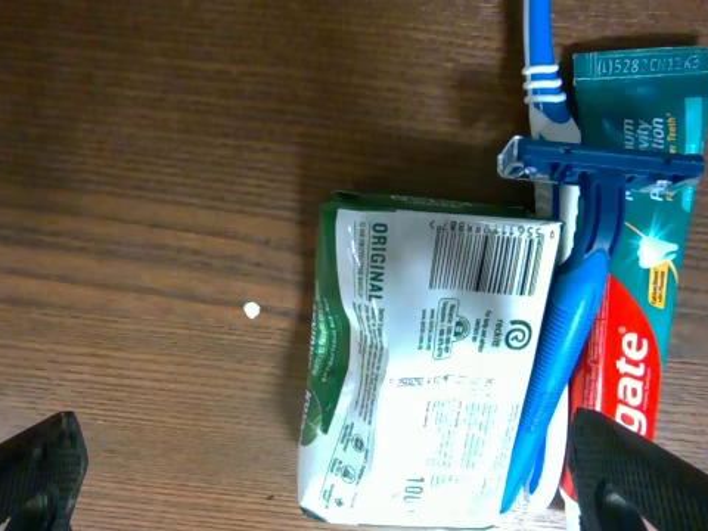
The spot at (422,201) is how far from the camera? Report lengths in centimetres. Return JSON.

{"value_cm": 12.5}

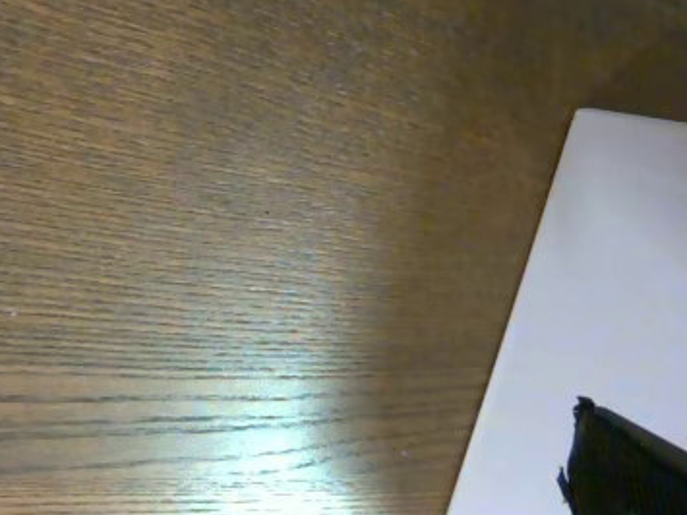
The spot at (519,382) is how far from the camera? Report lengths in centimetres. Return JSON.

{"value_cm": 22.3}

